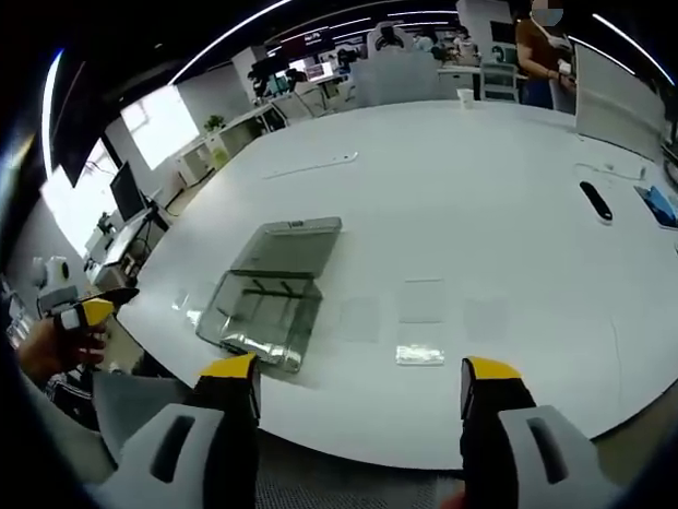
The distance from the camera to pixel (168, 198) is 377.8 centimeters.
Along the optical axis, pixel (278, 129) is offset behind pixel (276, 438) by 368.7 centimeters.
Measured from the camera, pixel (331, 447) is 17.4 centimeters away.
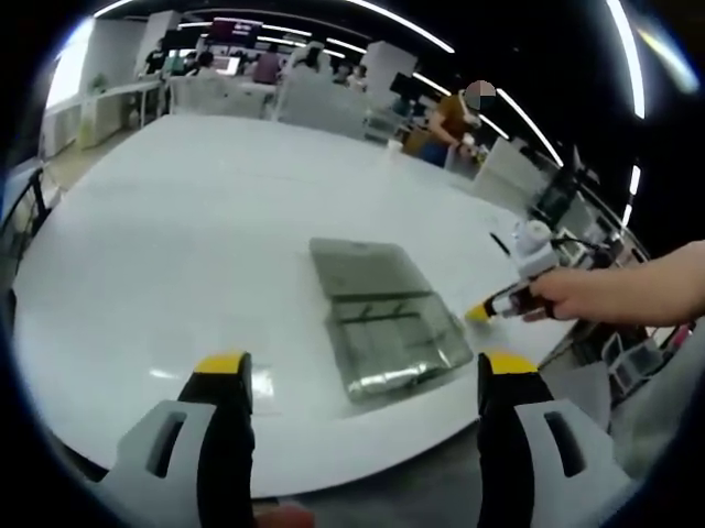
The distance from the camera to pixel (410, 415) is 22.0 centimeters.
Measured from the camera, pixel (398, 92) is 323.2 centimeters away.
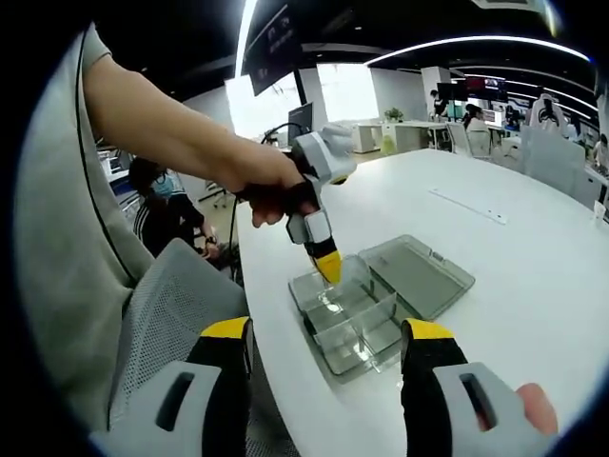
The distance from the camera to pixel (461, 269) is 25.0 centimeters.
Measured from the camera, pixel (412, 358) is 6.7 centimeters away.
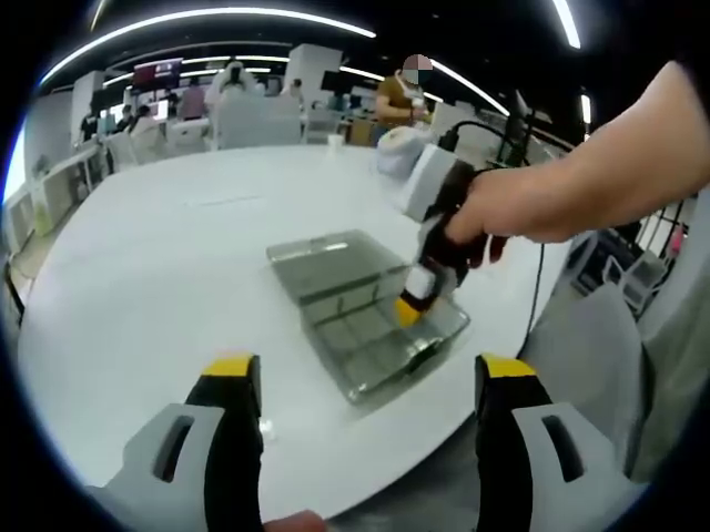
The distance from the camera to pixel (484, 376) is 8.7 centimeters.
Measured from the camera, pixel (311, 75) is 387.3 centimeters away.
